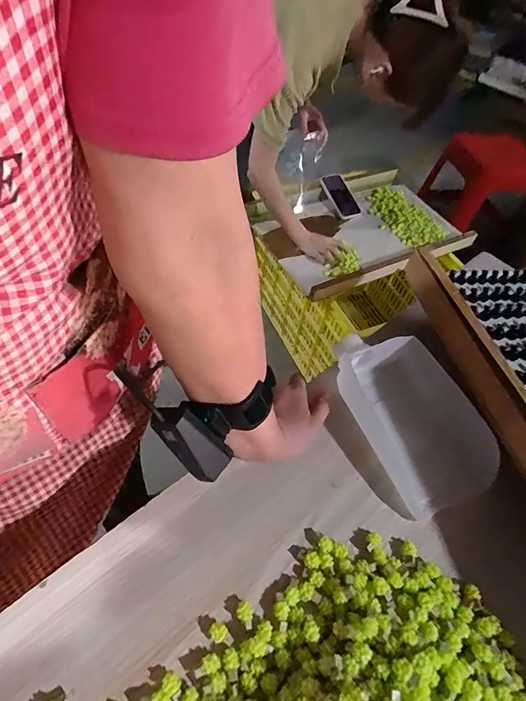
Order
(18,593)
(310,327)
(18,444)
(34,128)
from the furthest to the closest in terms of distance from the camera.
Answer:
(310,327)
(18,593)
(18,444)
(34,128)

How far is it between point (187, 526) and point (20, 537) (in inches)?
9.11

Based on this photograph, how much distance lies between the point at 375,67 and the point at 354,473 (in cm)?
77.3

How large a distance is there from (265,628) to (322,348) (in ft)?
2.784

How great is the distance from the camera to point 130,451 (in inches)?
20.27

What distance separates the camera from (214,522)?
1.193ft

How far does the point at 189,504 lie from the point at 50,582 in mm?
125

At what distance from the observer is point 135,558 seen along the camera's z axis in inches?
13.35

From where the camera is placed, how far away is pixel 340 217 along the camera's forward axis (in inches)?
44.37

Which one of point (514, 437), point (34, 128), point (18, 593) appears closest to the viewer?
point (34, 128)

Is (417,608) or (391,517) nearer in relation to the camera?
(417,608)

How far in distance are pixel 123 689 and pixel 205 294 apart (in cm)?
30.2

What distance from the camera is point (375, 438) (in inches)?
16.83

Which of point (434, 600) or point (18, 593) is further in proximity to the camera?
point (18, 593)

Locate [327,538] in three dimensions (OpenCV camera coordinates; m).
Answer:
(0.060, 0.174, 0.362)

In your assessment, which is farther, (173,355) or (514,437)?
(514,437)

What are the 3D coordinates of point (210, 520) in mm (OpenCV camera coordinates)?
(-49, 159, 364)

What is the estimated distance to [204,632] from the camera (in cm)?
31.7

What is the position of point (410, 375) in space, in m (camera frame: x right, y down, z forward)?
(0.177, 0.030, 0.469)

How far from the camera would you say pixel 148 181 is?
17.7 cm

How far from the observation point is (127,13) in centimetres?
13.9

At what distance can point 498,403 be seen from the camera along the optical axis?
0.391 metres

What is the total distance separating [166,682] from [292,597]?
0.112m
